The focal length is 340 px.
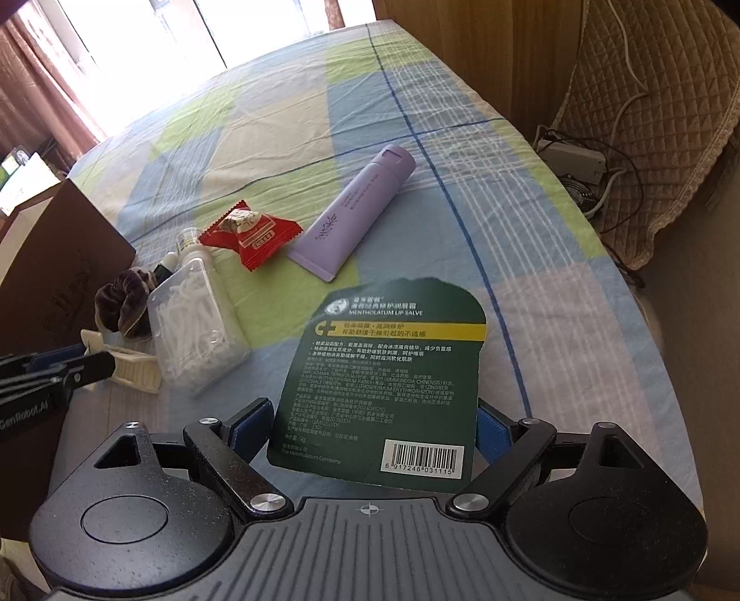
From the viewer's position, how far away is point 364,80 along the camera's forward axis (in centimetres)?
35.9

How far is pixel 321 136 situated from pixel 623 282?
0.987 feet

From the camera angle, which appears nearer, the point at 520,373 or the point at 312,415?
the point at 312,415

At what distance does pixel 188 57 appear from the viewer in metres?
1.20

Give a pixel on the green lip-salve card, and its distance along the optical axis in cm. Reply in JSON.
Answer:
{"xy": [387, 384], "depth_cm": 13.5}

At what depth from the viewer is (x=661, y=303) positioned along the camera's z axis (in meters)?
0.52

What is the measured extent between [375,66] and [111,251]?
1.301 feet

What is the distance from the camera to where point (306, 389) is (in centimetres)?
14.1

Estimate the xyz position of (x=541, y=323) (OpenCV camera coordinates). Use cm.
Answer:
(9.9, 0.2, 18.2)

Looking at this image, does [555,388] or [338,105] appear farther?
[338,105]

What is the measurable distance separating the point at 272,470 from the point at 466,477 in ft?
0.35

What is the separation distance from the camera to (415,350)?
0.14 meters

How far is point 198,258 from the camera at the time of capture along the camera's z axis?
235mm

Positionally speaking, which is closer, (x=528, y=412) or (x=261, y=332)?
(x=528, y=412)

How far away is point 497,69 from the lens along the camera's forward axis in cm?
61.7

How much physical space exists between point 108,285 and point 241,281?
0.12 meters

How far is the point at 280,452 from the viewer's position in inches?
5.01

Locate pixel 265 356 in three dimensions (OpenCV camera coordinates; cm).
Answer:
(-6.6, 2.3, 21.2)
